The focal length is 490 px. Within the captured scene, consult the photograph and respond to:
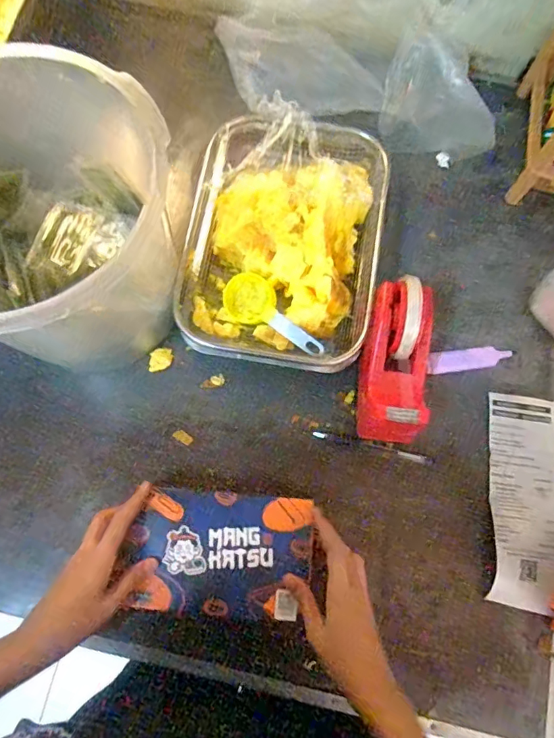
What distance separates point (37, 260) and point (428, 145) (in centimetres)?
48.6

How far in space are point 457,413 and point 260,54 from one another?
1.616 ft

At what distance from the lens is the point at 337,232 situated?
1.852ft

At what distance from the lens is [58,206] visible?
55.8 cm

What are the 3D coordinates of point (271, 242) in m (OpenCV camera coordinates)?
(-0.006, -0.146, 0.562)

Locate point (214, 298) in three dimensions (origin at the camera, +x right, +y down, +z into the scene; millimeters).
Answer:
(-74, -83, 575)

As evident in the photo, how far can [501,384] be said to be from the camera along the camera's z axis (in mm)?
558

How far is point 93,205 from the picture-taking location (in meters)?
0.555

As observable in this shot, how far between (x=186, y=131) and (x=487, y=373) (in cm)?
49.1

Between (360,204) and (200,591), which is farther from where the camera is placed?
(360,204)

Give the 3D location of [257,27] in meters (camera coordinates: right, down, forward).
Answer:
(-0.024, -0.420, 0.602)

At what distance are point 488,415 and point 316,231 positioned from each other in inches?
11.22

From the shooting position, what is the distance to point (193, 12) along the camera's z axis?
0.627 metres

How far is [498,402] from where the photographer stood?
0.554 meters

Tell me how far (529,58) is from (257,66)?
0.357m

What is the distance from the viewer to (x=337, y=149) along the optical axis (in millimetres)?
571

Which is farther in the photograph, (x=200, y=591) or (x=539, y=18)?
(x=539, y=18)

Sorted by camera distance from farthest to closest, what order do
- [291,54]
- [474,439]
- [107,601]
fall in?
[291,54] > [474,439] > [107,601]

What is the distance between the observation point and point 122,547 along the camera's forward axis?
453mm

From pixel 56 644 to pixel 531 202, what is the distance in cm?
71.2

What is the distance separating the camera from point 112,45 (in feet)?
2.151

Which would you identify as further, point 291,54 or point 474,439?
point 291,54

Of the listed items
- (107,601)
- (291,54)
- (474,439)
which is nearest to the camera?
(107,601)
